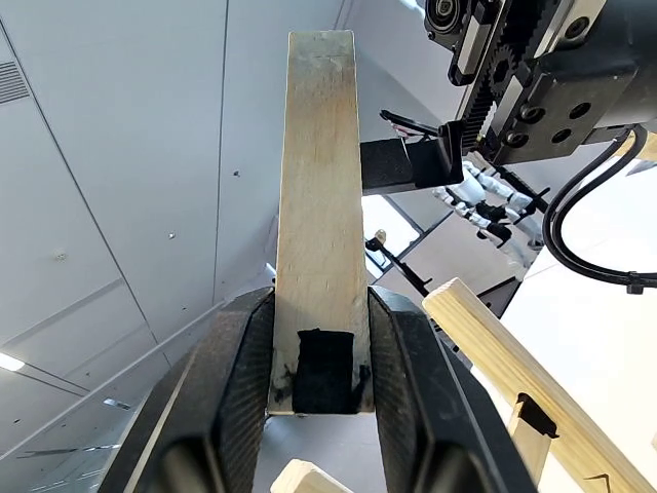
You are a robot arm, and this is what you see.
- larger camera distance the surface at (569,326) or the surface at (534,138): The surface at (569,326)
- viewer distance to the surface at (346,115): 0.110 metres
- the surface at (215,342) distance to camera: 0.066 metres
